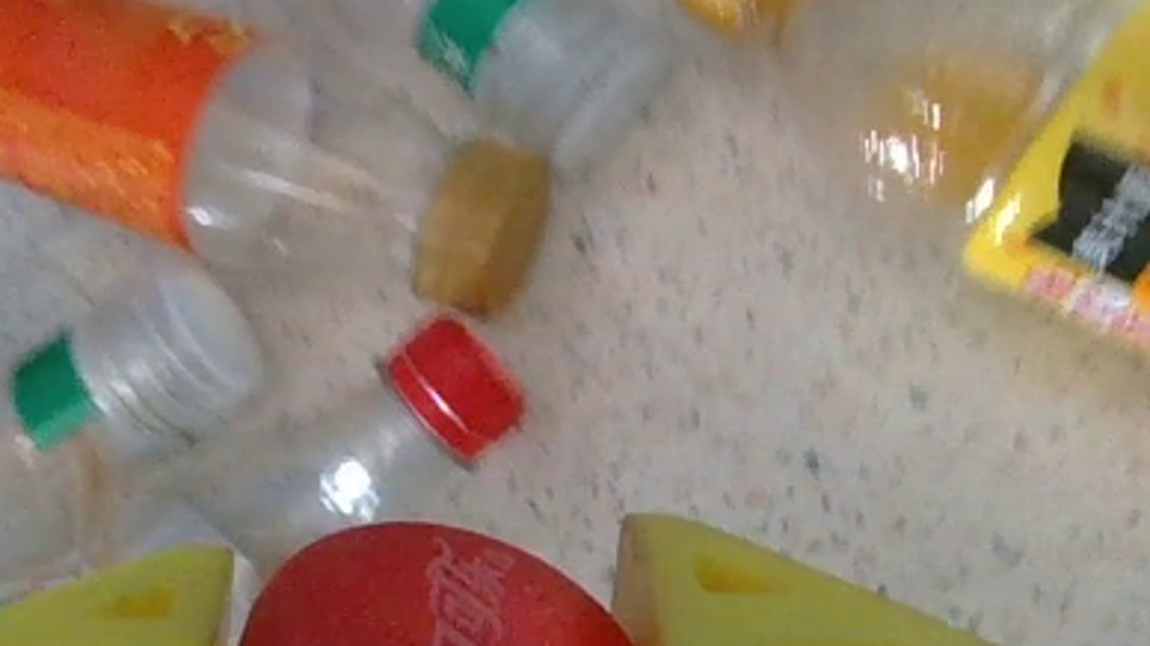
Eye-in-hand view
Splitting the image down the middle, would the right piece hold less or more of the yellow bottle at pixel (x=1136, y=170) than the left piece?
more
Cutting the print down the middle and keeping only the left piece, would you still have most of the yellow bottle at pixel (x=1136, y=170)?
no
